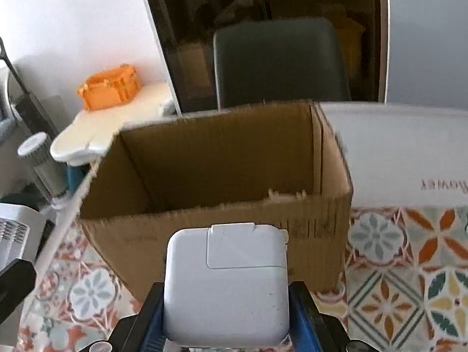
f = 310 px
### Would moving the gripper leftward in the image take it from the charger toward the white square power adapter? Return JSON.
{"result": "no"}

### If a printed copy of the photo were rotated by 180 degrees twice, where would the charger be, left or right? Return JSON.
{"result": "left"}

